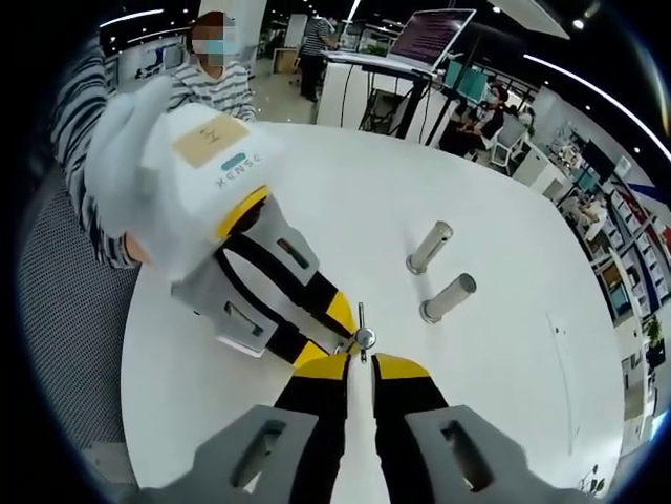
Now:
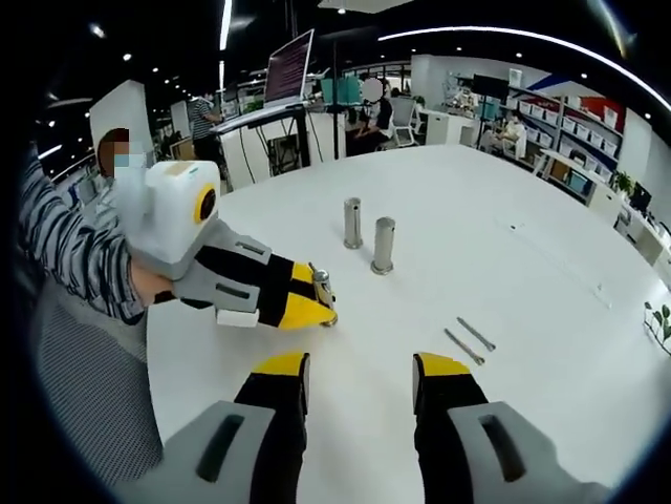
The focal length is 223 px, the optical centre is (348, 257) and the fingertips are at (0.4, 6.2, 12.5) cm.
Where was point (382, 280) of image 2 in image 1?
[424, 328]
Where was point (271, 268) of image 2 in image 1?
[307, 291]
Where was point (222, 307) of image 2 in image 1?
[224, 333]
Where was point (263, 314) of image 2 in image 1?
[273, 352]
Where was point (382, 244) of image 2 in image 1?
[448, 297]
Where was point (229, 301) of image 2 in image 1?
[234, 330]
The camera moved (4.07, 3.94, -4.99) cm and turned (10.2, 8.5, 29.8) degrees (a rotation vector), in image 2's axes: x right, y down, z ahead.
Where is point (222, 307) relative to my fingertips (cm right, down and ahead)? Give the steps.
In image 1: (224, 333)
Lens distortion: large, but it mostly cancels out here
With the camera's turn undone = (224, 333) rotated by (-10.2, -8.5, -29.8) degrees = (240, 463)
Shift in y = 463 - 307 = 156 px
Pixels from centre = 463 - 257 = 206 px
Depth = (focal length * move down - pixels from centre * move ahead) / shift = (223 * 3.94 - 206 * (-4.99)) / 156 = (878.62 - (-1027.94)) / 156 = 1906.56 / 156 = 12.2 cm
Right of the camera: about -7.9 cm
Down from the camera: about 3.2 cm
From the fingertips = (right, down, depth) - fingertips = (-7.9, 3.2, 12.2) - (0.4, 6.2, 12.5) = (-8.3, -3.0, -0.3) cm
If I closed now, would that point be between the fingertips? no
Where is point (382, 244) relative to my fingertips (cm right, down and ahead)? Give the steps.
In image 1: (448, 297)
Lens distortion: too large to triangulate
Depth: about 23.2 cm
Right of the camera = (x - centre x) * depth / focal length = (382 - 348) * 23.2 / 223 = 3.5 cm
Down from the camera = (y - centre y) * depth / focal length = (244 - 257) * 23.2 / 223 = -1.4 cm
From the fingertips = (right, down, depth) - fingertips = (3.5, -1.4, 23.2) - (0.4, 6.2, 12.5) = (3.1, -7.6, 10.7) cm
If I closed now, would that point be between the fingertips? no
